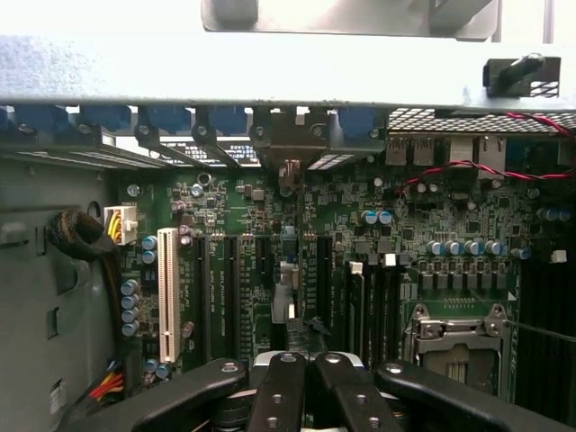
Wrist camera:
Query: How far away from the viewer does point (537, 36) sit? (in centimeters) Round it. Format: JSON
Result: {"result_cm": 25}
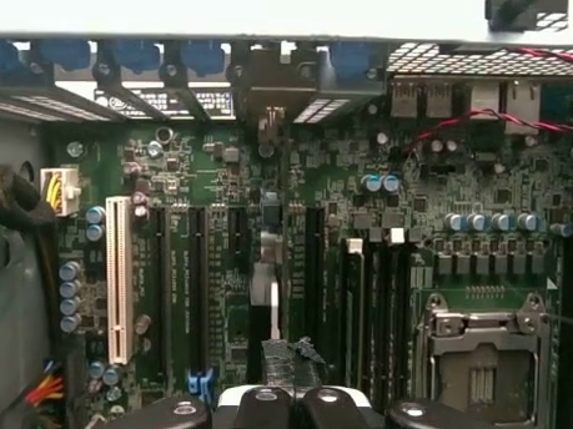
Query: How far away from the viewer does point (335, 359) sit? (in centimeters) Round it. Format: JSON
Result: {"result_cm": 27}
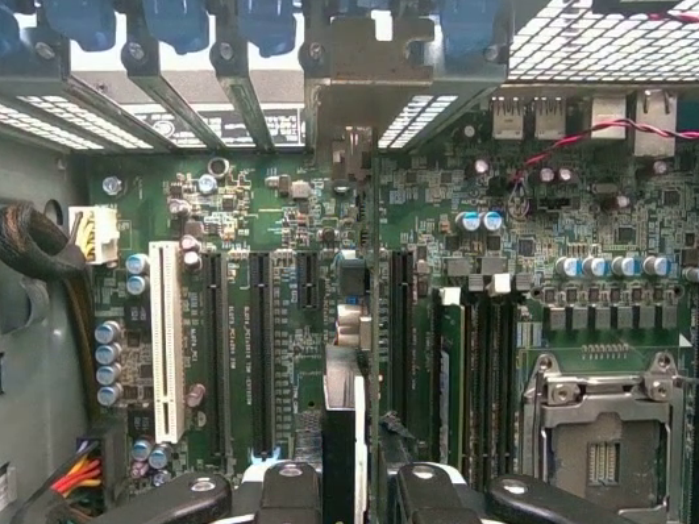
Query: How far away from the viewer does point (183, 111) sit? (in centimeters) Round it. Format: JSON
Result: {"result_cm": 15}
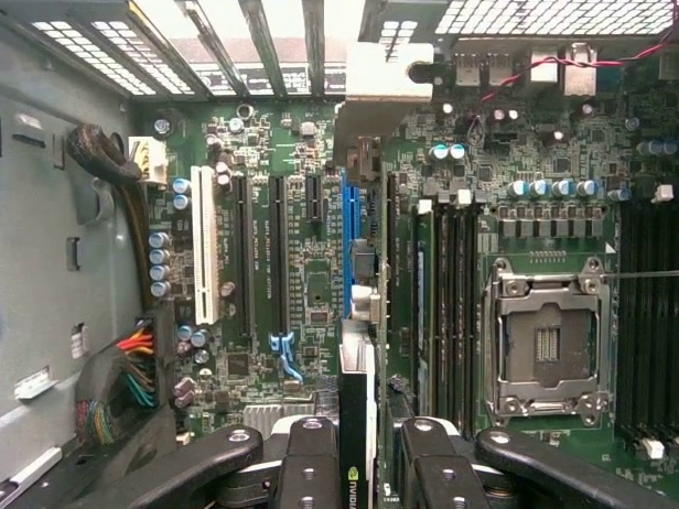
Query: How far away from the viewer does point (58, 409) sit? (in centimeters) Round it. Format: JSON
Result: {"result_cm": 17}
